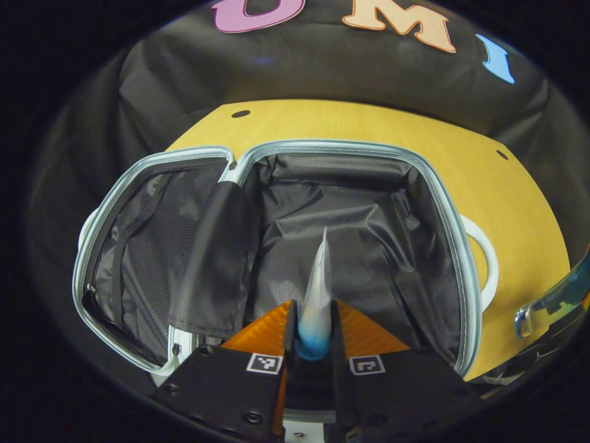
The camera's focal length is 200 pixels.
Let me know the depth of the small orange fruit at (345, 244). This photo doesn't show any small orange fruit.
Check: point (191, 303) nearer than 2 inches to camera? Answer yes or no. no
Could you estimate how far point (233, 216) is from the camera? 7.4 inches
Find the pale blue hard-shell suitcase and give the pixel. (452, 246)
